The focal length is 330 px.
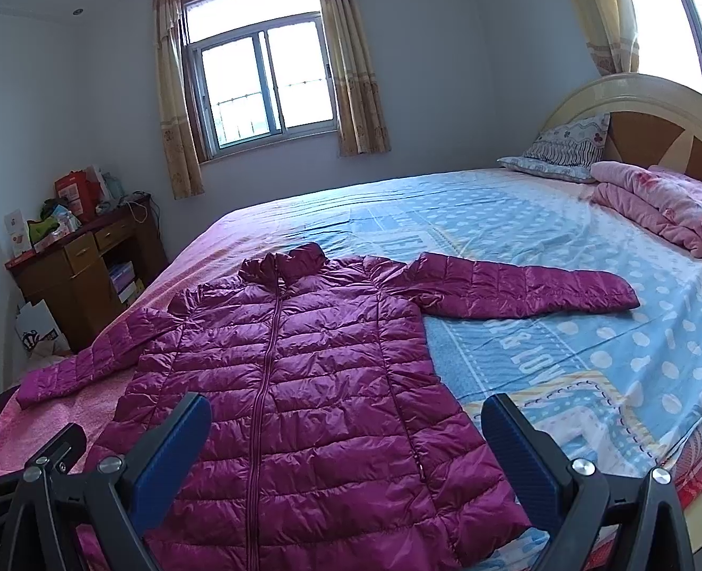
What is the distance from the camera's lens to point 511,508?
0.18m

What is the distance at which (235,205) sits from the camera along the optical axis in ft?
7.51

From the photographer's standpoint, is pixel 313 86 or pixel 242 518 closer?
pixel 242 518

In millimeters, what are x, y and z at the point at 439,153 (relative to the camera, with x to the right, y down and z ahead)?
(648, -972, 2221)

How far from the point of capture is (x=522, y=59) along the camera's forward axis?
1532mm

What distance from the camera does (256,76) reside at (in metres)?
2.04

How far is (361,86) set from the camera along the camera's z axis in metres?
1.96

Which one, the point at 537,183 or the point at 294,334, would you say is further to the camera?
the point at 537,183

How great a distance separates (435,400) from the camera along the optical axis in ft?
0.99

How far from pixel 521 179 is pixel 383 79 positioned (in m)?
1.35

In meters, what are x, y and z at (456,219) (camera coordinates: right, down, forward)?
(0.275, -0.174, 0.816)

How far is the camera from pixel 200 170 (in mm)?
2164

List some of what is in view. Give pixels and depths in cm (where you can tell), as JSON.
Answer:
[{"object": "long magenta quilted jacket", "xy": [300, 402], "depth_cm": 31.8}, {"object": "wooden desk", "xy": [76, 275], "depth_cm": 132.4}, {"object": "folded pink blanket", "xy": [676, 206]}, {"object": "bed", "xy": [581, 349], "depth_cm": 31.7}, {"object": "headboard", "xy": [660, 126]}, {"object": "pillow", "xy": [562, 147], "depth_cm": 131.1}]

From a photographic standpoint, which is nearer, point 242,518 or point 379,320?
point 242,518

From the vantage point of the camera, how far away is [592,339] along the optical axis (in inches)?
12.84

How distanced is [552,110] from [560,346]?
1.85 m

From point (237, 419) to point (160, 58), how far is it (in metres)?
2.63

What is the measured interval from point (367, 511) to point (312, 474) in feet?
0.20
